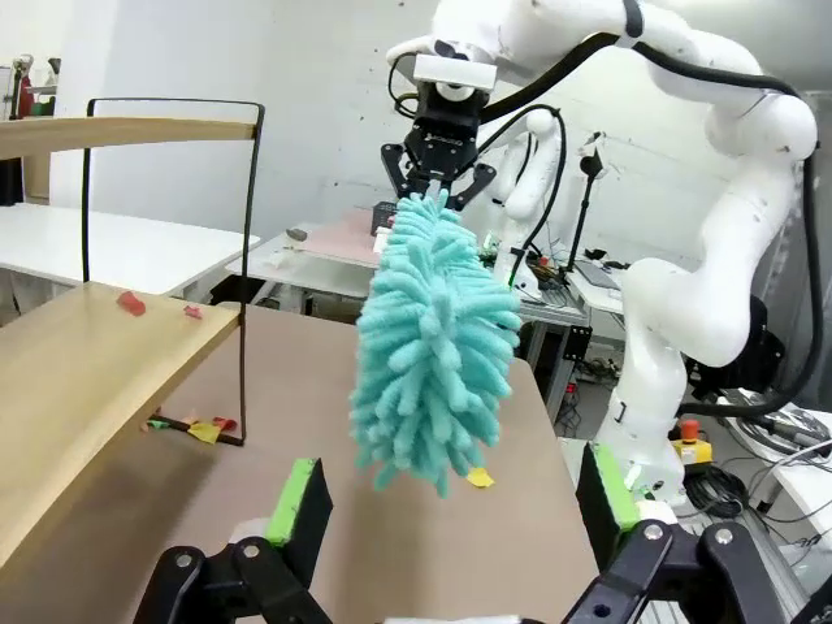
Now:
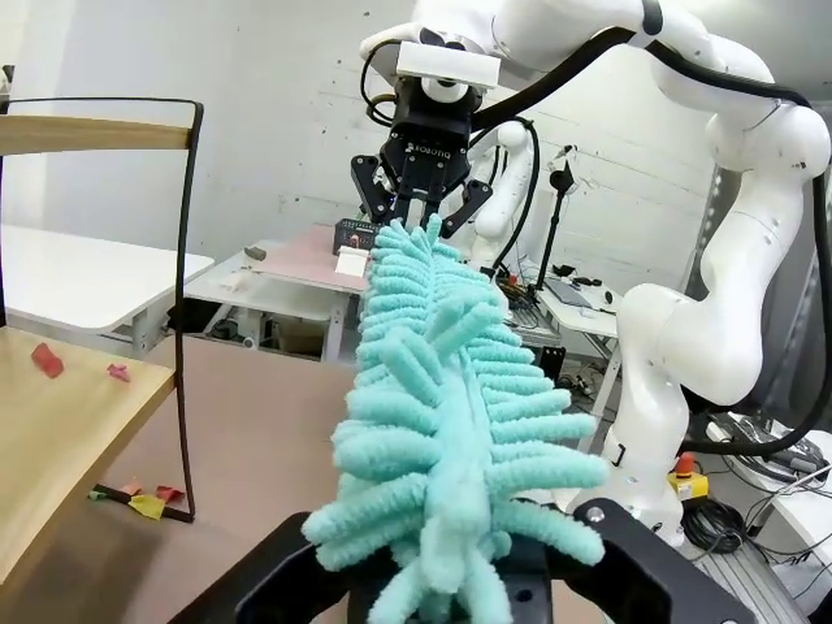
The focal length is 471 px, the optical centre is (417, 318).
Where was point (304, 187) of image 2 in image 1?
[344, 172]
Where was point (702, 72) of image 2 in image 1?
[687, 67]
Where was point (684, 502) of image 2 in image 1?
[687, 466]
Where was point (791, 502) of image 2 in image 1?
[791, 473]
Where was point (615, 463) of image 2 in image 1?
[617, 419]
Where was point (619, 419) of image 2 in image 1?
[622, 379]
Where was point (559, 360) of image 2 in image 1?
[585, 339]
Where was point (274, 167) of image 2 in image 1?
[314, 152]
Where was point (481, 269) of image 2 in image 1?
[510, 248]
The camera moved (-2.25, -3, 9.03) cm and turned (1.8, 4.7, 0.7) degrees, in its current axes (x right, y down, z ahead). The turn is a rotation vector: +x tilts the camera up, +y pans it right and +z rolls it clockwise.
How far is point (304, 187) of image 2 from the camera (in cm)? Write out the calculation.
Same point in image 1: (344, 172)
Lens distortion: small
With the camera's turn undone = (344, 172) rotated by (-1.8, -4.7, -0.7) degrees = (303, 187)
Parallax in x = 303 - 304 = -1 px, too small to triangulate
Depth: about 315.0 cm
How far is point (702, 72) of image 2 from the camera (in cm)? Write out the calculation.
Same point in image 1: (687, 67)
Lens distortion: too large to triangulate
Depth: about 39.7 cm
